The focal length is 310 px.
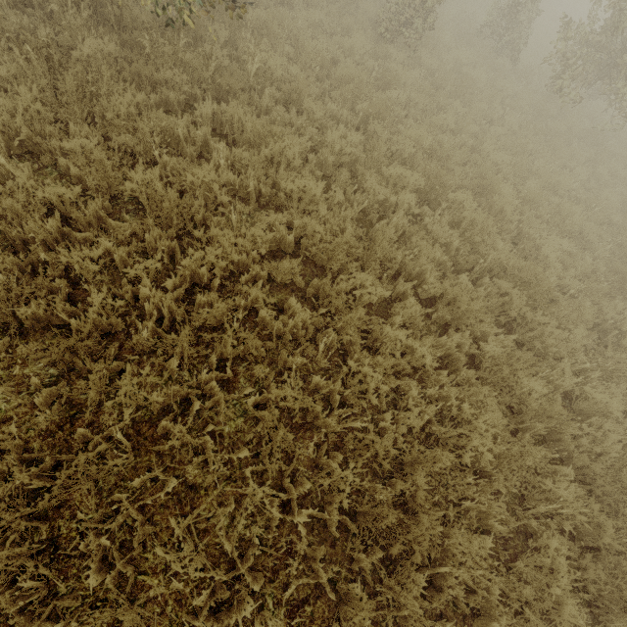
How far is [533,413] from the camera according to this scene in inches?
162

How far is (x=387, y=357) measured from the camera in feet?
13.1

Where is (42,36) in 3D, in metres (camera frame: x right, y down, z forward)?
(-4.14, -4.23, 4.79)

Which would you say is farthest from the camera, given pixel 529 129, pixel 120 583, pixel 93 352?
pixel 529 129

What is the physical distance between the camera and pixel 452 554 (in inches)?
120

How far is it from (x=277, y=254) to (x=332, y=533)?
341 cm

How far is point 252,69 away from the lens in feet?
19.2

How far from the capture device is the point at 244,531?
2.85 meters

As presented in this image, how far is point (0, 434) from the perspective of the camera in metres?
2.57

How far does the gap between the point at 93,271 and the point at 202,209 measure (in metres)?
1.47

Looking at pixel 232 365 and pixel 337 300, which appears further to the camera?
pixel 337 300

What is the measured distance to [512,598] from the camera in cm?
303

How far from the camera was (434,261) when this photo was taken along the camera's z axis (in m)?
5.22

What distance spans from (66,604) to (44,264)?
120 inches

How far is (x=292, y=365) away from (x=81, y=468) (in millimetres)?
2082

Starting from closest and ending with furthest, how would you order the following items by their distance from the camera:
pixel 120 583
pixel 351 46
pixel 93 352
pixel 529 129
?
1. pixel 120 583
2. pixel 93 352
3. pixel 351 46
4. pixel 529 129

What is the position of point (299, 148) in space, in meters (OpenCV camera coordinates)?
(-0.23, -2.68, 5.08)

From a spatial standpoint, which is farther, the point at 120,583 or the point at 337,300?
the point at 337,300

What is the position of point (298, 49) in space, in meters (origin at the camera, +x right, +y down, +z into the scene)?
(-0.36, -6.33, 7.52)

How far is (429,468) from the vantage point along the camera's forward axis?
3.14 metres

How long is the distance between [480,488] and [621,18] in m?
12.5

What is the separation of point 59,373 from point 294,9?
418 inches

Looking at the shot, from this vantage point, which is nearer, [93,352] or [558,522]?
[93,352]
